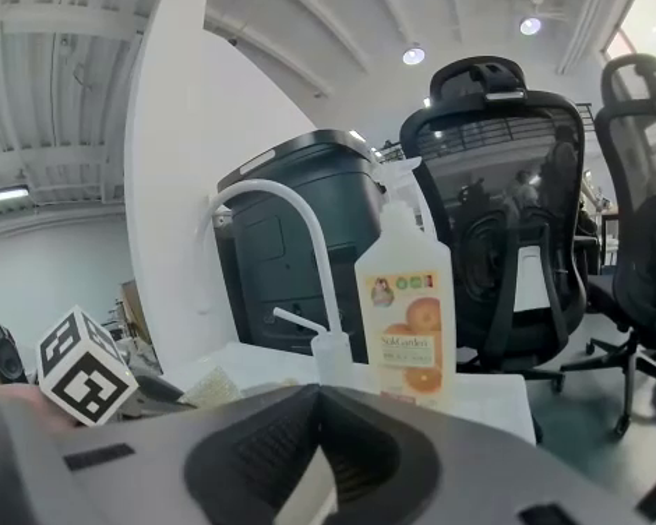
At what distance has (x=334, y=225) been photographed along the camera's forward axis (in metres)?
0.544

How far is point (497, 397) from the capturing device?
19.4 centimetres

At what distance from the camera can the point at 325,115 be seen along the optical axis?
488.8 cm

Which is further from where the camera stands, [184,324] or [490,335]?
[184,324]

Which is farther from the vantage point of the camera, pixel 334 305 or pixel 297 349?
pixel 297 349

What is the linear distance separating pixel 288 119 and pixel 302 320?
9.060 feet

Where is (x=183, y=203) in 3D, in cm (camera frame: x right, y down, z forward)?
(-43.8, -18.9, 56.5)

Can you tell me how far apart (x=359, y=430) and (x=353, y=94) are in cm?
631.4

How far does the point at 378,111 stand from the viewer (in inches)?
180.75

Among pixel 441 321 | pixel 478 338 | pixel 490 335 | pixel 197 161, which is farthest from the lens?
pixel 197 161

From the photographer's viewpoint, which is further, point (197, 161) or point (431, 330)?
point (197, 161)

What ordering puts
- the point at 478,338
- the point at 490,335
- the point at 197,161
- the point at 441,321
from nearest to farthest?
the point at 441,321 → the point at 490,335 → the point at 478,338 → the point at 197,161

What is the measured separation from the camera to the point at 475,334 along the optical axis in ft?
1.695

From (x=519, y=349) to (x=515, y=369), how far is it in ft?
0.240

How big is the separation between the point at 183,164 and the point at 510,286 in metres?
0.993

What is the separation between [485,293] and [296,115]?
2939 mm

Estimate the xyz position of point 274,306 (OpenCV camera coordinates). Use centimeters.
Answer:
(-16.9, 13.6, 63.8)

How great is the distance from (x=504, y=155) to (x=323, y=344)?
0.604 m

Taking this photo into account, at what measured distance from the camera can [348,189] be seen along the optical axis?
54.1 cm

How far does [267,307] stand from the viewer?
0.652m

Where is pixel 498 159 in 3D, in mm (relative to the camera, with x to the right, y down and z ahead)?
(424, -266, 422)

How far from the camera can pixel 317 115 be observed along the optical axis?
191.31 inches

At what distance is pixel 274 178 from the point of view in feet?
1.915
